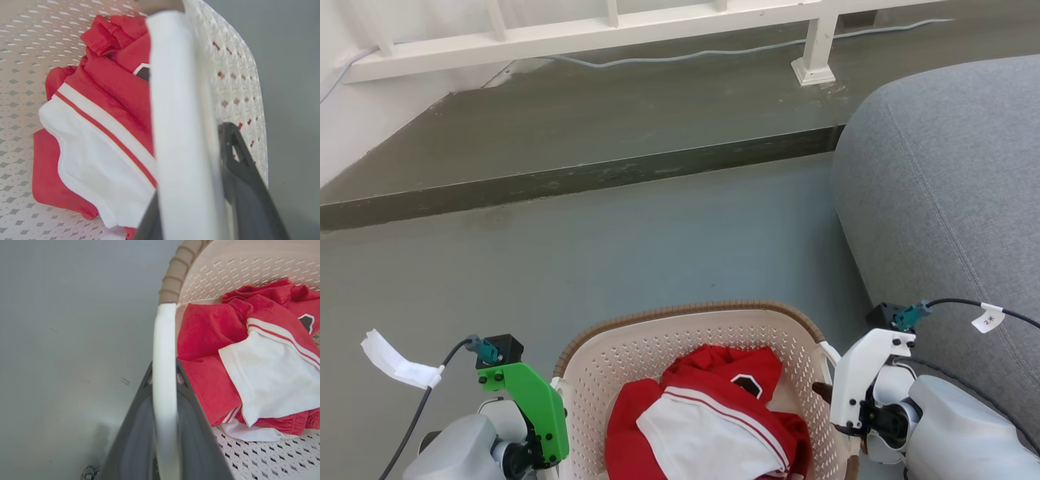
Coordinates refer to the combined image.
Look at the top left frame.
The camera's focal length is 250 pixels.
Question: Tell me the distance from the viewpoint to the spot at pixel column 110, row 110.
[1] 7.2 in [2] 11.4 in
Answer: [1]

Question: What's the distance from my viewpoint to the spot at pixel column 94, row 133?
[1] 7.3 in [2] 11.5 in
Answer: [1]

Question: How far away does the spot at pixel column 86, row 106 sit from the point where this was shot?
[1] 7.4 in [2] 11.4 in
Answer: [1]

Question: distance from camera to the spot at pixel column 83, row 129?
[1] 7.5 in [2] 5.3 in
Answer: [1]

Question: farther from camera: the spot at pixel column 13, row 209 than the spot at pixel column 38, row 16?
[1] Yes [2] No
Answer: [1]

Question: Depth to the spot at pixel column 10, row 74, please.
[1] 9.5 in [2] 5.3 in
Answer: [1]

